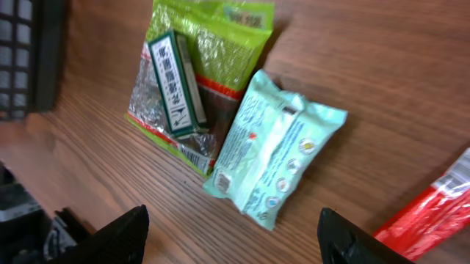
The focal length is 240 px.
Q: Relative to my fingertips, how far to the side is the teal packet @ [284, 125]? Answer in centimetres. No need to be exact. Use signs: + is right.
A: 4
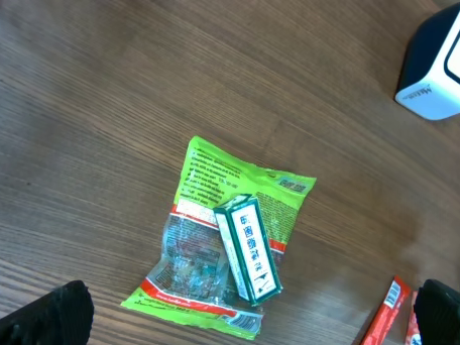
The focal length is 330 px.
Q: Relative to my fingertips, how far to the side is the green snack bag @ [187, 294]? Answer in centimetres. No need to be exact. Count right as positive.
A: -6
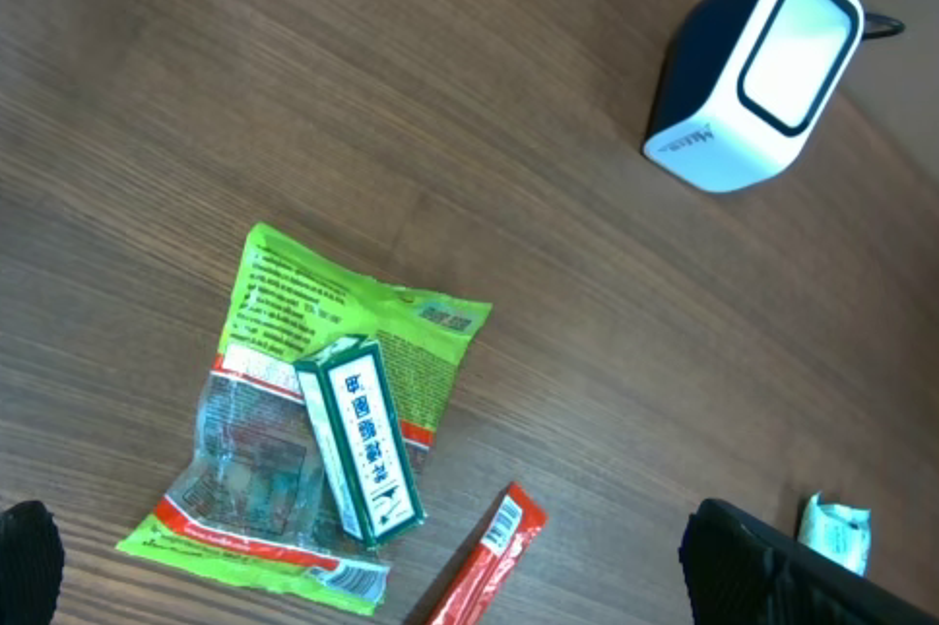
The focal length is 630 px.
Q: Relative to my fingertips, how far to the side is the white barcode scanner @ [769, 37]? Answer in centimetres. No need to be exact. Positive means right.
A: 23
